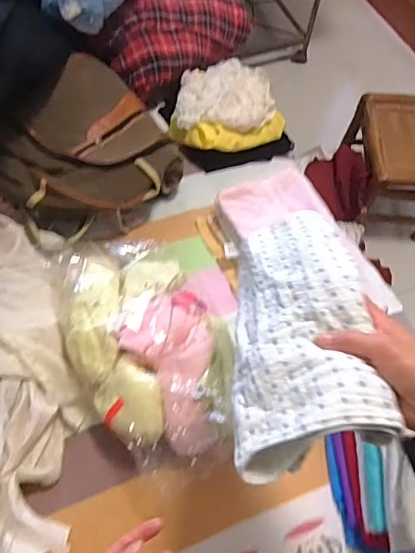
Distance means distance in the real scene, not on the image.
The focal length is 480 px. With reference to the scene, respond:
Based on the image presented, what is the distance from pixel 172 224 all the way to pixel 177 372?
0.441 meters

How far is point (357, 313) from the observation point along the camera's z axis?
1.477ft

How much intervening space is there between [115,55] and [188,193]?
46.8cm

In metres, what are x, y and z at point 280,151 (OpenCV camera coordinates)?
(0.190, -0.326, 1.266)

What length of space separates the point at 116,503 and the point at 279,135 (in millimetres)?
923

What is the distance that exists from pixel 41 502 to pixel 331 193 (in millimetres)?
1402

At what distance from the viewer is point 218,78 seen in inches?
49.61

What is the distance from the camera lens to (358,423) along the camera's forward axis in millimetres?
378

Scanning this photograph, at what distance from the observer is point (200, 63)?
1.348 m

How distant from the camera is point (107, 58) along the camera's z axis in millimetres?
1279

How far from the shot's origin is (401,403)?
0.412 metres

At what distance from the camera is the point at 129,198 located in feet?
3.325

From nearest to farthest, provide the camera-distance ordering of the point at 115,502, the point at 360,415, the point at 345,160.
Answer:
1. the point at 360,415
2. the point at 115,502
3. the point at 345,160

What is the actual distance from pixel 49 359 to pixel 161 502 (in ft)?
0.942

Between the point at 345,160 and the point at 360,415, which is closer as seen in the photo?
the point at 360,415

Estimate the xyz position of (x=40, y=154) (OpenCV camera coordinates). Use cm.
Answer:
(-34.2, -25.0, 97.7)

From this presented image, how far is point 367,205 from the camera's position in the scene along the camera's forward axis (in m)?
1.664

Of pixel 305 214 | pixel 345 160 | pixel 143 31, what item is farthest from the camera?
pixel 345 160

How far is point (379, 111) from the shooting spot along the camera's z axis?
186.9 cm

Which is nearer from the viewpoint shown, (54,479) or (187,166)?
(54,479)

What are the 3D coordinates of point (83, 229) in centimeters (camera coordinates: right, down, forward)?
(-25.6, -9.7, 99.0)

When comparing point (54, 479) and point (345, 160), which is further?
point (345, 160)

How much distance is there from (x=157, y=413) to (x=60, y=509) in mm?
238
